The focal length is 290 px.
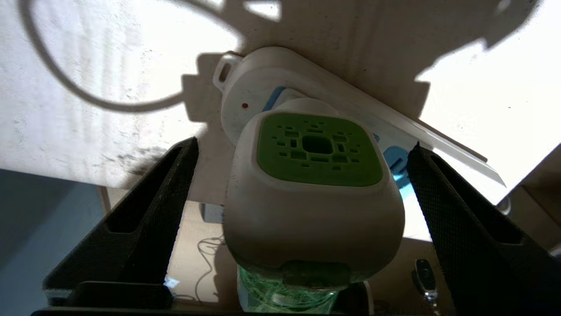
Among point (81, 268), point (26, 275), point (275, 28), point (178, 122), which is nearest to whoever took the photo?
point (81, 268)

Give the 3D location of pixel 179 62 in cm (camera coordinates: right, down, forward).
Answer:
(-5.3, -5.3, 15.0)

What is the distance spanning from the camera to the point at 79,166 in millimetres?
195

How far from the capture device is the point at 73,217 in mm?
835

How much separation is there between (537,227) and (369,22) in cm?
113.3

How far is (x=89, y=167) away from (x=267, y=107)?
14.3 cm

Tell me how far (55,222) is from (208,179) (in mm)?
800

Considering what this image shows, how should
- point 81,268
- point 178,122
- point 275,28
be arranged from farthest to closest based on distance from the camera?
1. point 178,122
2. point 275,28
3. point 81,268

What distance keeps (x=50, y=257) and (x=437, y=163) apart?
99.5 centimetres

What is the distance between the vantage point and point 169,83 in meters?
0.158

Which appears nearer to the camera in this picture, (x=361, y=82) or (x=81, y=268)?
(x=81, y=268)

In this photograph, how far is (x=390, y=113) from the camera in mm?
151

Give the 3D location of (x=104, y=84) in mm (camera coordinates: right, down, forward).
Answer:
(-98, -43, 158)

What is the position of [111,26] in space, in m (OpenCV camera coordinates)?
(-0.082, -0.067, 0.139)

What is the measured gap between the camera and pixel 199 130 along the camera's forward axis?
0.578 ft

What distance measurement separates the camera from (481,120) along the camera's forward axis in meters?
0.175

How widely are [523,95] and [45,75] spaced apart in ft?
0.886

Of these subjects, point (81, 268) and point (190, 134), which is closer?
point (81, 268)

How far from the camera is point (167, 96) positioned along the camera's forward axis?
0.162 metres

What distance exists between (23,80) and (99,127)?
4.2 centimetres

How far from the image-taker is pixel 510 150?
18.9cm

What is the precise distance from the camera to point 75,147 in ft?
0.605

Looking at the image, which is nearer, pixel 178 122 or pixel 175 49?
pixel 175 49
